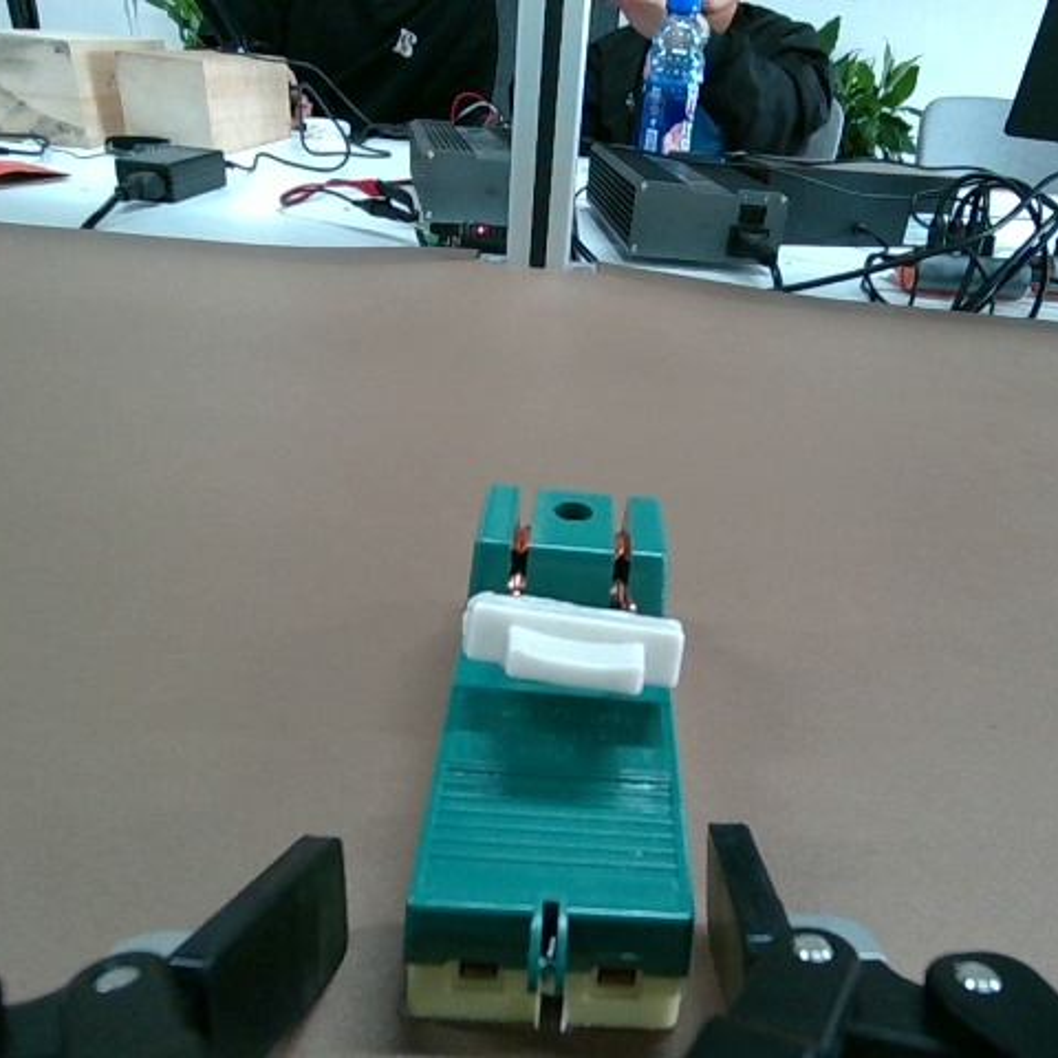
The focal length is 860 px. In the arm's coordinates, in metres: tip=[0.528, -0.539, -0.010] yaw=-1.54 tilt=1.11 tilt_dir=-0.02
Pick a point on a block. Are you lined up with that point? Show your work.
Block: pixel (554, 770)
Going straight down, the gripper lands at: (526, 861)
Error right in the picture ≈ 0.003 m
Error up in the picture ≈ -0.006 m, after correcting for the viewing angle (in raw pixels, the point is above the landing spot)
Picture right, in the arm's axes = (cos(yaw), sin(yaw)) = (cos(-1.54), sin(-1.54)) = (0.031, -1.000)
Picture up, in the arm's axes = (-sin(yaw), cos(yaw)) = (1.000, 0.031)
Move = error right × picture right + error up × picture up = 0.003 × (0.031, -1.000) + (-0.006) × (1.000, 0.031) = (-0.006, -0.003) m
Target = tip + move = (0.528, -0.539) + (-0.006, -0.003) = (0.522, -0.542) m
Length of the move = √((-0.006)² + (-0.003)²) = 0.007 m
Lined up (within 0.02 m)? 0.007 < 0.02, so yes
